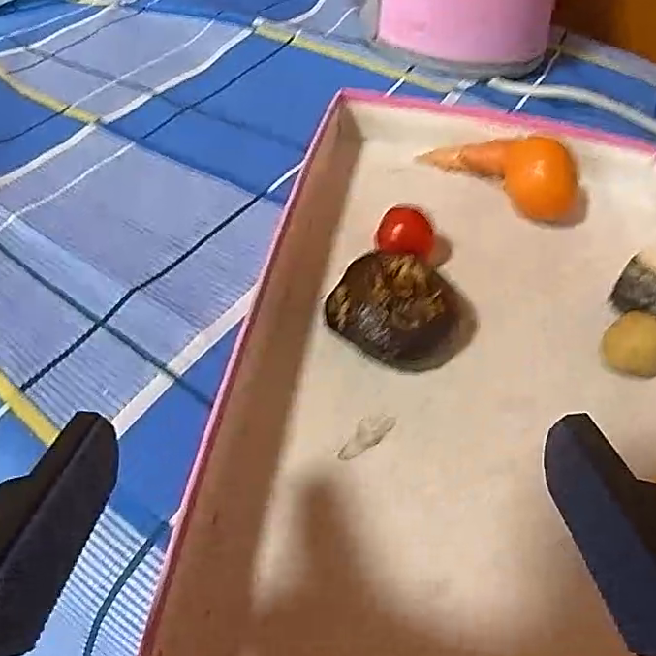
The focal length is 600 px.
If a flashlight at the dark brown fruit at [390, 303] were aimed straight at the orange fruit at [536, 168], which way across the photo would its beam point, right or left? -> right
In a selfie-style mirrored version of this photo, is the orange fruit at [536, 168] on the right side? -> no
